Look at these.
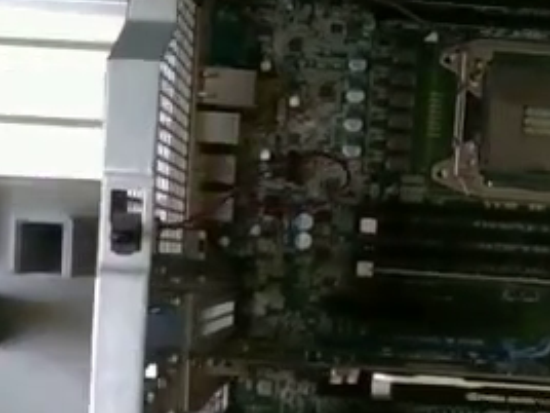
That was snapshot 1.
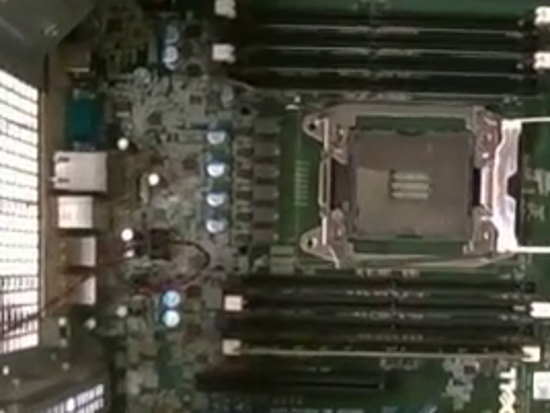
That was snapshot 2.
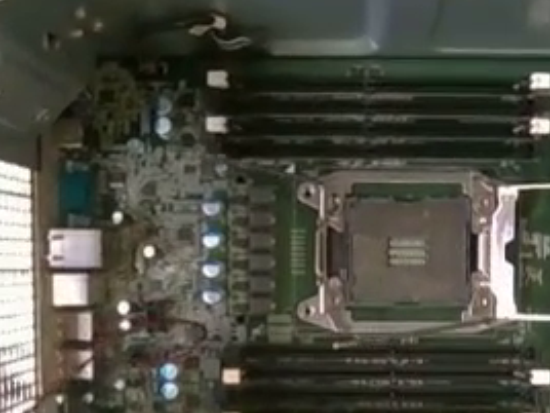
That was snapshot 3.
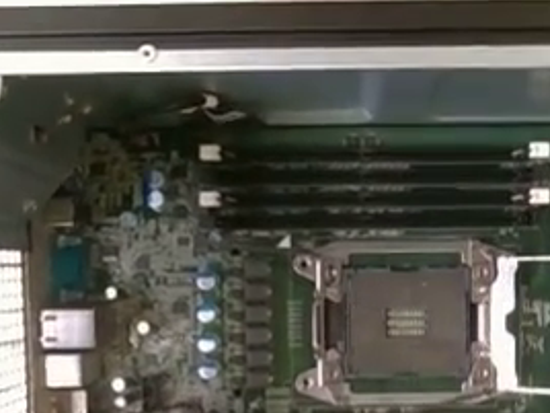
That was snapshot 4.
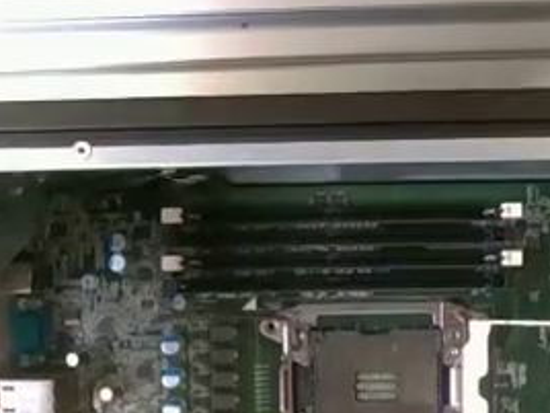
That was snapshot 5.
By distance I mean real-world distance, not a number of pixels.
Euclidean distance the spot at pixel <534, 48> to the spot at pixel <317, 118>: 20 cm
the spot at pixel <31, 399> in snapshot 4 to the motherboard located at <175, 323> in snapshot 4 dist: 7 cm
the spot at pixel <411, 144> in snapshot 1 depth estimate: 40 cm
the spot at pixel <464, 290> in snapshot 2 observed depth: 38 cm
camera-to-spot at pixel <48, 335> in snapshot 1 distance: 43 cm
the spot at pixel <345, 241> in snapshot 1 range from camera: 40 cm
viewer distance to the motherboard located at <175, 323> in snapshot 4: 38 cm
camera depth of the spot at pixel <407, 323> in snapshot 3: 38 cm
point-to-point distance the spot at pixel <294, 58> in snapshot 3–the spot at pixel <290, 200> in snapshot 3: 7 cm
